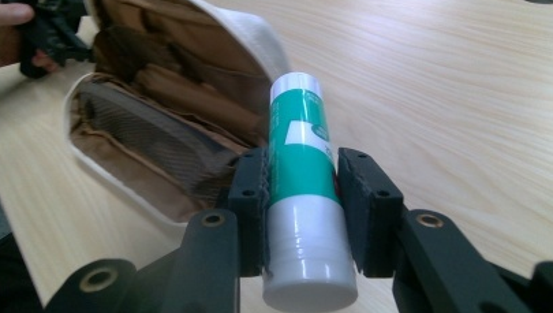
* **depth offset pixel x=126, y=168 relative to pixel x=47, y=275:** 0.044m
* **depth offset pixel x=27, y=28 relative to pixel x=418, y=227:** 0.244m
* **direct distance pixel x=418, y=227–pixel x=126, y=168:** 0.253m
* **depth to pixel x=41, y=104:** 0.349m
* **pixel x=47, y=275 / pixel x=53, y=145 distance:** 0.144m
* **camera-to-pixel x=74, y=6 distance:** 0.344m
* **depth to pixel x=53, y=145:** 0.301m
